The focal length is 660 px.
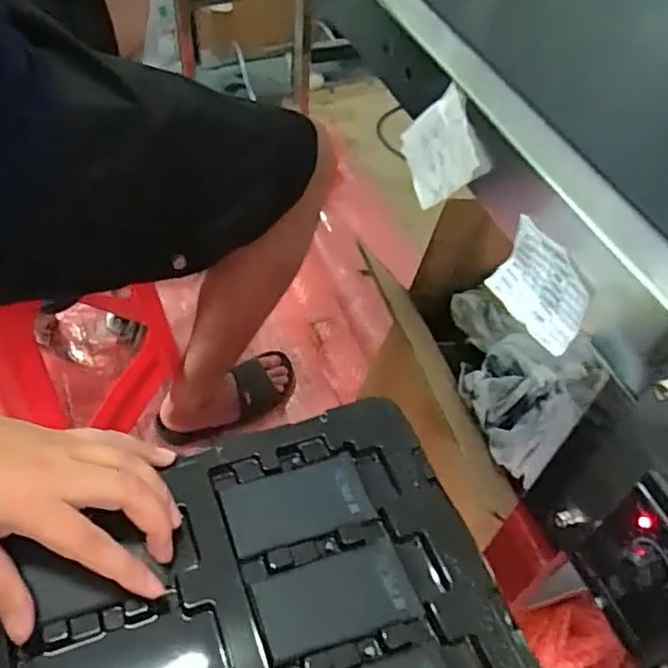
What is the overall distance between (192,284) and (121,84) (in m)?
0.68

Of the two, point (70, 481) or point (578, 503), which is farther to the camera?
point (578, 503)

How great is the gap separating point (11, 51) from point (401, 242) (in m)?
1.08

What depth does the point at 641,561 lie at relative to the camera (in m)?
0.32

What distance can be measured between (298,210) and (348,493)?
1.864 feet

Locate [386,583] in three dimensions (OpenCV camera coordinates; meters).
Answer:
(0.026, 0.135, 0.357)

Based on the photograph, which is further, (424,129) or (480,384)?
(480,384)

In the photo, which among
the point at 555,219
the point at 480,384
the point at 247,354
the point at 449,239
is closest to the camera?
the point at 555,219

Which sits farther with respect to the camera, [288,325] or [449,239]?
[288,325]

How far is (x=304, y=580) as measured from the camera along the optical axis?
0.36 m

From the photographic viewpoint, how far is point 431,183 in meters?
0.43

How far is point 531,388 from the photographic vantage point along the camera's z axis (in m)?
0.73

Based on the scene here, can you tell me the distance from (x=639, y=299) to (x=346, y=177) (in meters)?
1.21

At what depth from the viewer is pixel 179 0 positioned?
109.7cm

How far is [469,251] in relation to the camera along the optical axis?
0.90 m

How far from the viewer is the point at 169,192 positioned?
69.9 cm

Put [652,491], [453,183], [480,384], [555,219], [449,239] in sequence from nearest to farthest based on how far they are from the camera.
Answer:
[652,491]
[555,219]
[453,183]
[480,384]
[449,239]

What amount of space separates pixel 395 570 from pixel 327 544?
4.0 cm

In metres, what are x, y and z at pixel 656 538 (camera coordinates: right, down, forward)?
(0.145, 0.094, 0.315)

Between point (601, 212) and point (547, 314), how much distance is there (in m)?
0.06

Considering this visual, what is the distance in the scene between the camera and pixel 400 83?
1.494 feet

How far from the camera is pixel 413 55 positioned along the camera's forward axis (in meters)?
0.43

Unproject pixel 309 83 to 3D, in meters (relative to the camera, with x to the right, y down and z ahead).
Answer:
(-0.079, -0.684, 1.834)
